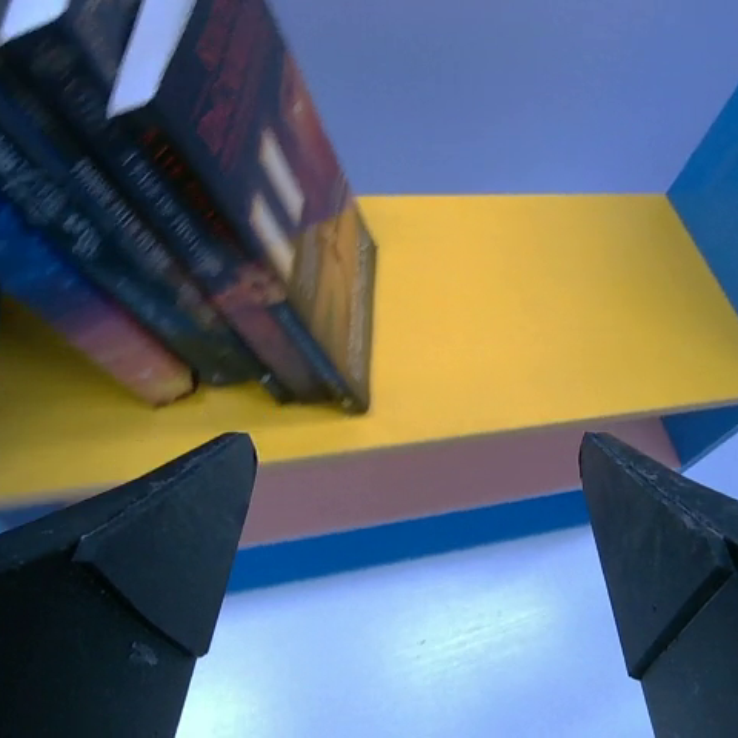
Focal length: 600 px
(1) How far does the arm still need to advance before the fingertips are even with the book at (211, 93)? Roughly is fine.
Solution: About 13 cm.
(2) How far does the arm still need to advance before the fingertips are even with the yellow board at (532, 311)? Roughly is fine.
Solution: About 21 cm.
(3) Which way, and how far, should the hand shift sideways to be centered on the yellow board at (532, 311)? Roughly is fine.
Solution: 7 cm to the right.
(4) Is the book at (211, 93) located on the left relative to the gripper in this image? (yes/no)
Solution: Yes.
